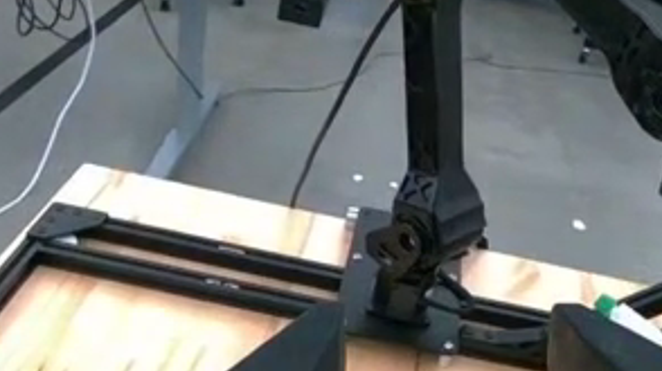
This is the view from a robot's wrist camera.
[request] Quick check: how far is the point at <435, 336> from the point at <289, 120>, in mm? A rough figure will do.
[reply] Straight-line distance, the point at <435, 336> to the point at <289, 120>: 2136 mm.
[request] How far away from the viewer does the point at <591, 329> sit, in mm? A rough figure will do.
[reply] Looking through the camera, the point at <591, 329> is about 90 mm away.
[request] For this image, determine the depth of the point at <435, 336>. Give it in mm. A rough figure will do.
[reply] The range from the camera to the point at <435, 336> is 703 mm.
[request] please estimate depth for the point at <192, 360>
Give it in mm. A rough figure will do.
[reply] From where the picture was taken, the point at <192, 360> is about 667 mm away.
